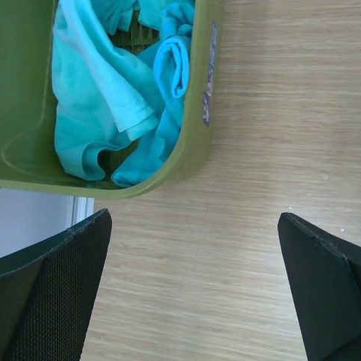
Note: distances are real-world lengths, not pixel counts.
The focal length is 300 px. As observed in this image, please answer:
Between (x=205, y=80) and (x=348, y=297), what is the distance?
271mm

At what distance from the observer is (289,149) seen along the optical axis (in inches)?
15.34

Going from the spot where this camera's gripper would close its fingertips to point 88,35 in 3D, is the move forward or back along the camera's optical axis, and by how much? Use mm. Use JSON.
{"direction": "forward", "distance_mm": 146}

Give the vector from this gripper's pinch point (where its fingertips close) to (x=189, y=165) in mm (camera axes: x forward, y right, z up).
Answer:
(178, 1, 36)

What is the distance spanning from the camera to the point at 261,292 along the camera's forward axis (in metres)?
0.392

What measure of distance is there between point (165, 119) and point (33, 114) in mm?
225

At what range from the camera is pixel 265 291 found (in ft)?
1.282

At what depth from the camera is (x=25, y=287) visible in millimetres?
77

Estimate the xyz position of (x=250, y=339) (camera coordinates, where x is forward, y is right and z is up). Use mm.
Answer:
(393, 96, -218)

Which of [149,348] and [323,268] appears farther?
[149,348]

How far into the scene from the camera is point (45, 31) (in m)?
0.427

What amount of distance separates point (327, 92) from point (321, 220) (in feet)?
0.560

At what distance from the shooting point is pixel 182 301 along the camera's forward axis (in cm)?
42.4

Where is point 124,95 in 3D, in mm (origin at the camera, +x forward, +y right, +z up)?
(308, -57, 88)

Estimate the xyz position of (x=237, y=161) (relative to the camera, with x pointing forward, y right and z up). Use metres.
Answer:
(0.409, 0.081, 0.027)

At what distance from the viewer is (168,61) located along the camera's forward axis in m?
0.267

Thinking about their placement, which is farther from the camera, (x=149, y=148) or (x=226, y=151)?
(x=226, y=151)

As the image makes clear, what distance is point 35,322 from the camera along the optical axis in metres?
0.082

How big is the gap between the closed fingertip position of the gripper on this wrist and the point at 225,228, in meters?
0.271

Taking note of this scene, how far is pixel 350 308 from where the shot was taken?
7.8 cm

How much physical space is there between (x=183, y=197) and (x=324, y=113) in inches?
8.88

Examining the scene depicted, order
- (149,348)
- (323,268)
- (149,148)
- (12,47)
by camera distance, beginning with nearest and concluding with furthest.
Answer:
1. (323,268)
2. (149,148)
3. (12,47)
4. (149,348)

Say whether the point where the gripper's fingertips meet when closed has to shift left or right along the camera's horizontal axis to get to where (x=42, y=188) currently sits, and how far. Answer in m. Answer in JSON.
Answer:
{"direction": "left", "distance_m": 0.144}

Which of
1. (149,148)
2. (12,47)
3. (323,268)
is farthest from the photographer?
(12,47)

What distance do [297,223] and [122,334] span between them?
1.358 ft

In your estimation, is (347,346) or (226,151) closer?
(347,346)

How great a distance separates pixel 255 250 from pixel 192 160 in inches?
6.41
